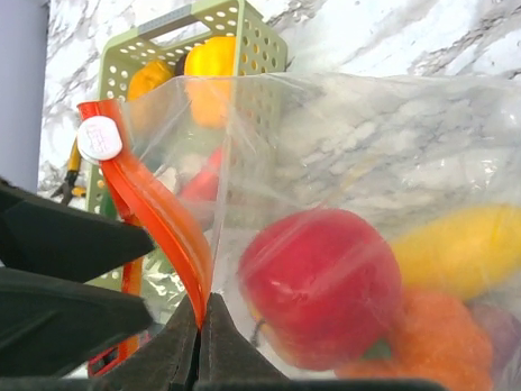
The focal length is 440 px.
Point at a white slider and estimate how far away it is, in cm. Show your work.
Location: (100, 141)
Endpoints: (77, 146), (118, 132)
Span in pixels = sqrt((118 - 77)**2 + (146 - 132)**2) = 43 px
Physical span ~ 1.4 cm
Depth = focal length * physical span / span in pixels = 440 * 1.4 / 43 = 14.3 cm
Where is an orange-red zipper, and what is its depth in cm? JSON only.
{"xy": [155, 216], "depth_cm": 13.0}
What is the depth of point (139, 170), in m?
0.14
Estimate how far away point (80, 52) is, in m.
0.70
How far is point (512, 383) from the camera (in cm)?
29.2
